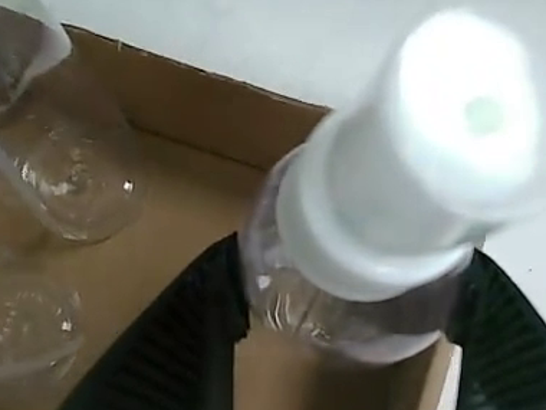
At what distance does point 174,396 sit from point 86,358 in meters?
0.140

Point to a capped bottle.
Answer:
[398,189]

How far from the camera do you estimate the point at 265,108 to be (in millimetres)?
205

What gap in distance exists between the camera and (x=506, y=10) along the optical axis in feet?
0.873

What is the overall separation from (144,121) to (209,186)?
3.3 cm

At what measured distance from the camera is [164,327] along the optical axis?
0.368 ft

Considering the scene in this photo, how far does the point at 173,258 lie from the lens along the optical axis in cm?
23.7

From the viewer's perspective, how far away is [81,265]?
0.783 feet

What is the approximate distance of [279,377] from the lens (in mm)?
226

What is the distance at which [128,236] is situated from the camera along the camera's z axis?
0.241 metres

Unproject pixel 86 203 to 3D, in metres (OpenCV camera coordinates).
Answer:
(-0.064, -0.001, 0.236)

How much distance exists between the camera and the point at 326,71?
256mm

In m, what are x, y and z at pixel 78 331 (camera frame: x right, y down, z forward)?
(-0.065, 0.043, 0.231)

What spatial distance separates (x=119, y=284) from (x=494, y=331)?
0.157 meters

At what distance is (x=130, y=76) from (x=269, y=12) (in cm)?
7.6
